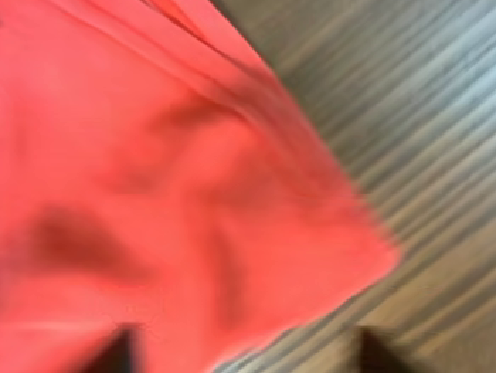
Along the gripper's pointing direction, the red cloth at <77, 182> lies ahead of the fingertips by 2.6 in.
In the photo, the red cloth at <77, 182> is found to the left of the gripper.
